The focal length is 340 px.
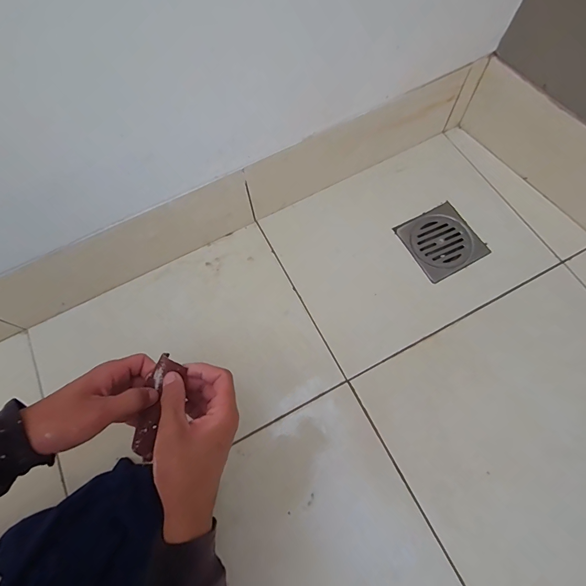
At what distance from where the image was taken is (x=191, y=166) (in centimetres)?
43.6

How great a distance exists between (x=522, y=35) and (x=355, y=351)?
2.106 ft

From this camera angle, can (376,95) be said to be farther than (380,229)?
No

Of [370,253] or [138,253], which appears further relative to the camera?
[370,253]

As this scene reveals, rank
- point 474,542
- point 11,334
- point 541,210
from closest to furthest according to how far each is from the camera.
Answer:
1. point 474,542
2. point 11,334
3. point 541,210

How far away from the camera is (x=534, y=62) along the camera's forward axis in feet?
2.065

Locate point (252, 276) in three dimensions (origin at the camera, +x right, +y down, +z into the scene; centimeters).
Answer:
(-6.6, -2.7, 56.2)

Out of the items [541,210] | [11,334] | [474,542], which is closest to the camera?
[474,542]

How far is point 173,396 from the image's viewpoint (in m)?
0.327

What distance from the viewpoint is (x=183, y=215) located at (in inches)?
19.65

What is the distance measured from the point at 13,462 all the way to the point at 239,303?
0.327m

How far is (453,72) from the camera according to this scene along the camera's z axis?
535 mm

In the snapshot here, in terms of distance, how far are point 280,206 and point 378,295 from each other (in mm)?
229

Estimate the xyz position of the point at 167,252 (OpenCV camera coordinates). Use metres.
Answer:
(-0.203, -0.066, 0.554)

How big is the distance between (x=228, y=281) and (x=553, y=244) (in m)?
0.544

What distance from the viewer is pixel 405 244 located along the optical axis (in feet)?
1.899

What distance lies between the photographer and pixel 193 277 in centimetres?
56.2

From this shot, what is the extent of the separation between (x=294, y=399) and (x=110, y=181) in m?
0.368

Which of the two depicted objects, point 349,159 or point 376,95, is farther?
point 349,159

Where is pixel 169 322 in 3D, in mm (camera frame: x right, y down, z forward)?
(-195, 46, 540)

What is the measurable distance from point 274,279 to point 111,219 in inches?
9.66

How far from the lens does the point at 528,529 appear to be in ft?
1.406

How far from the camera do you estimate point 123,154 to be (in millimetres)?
389
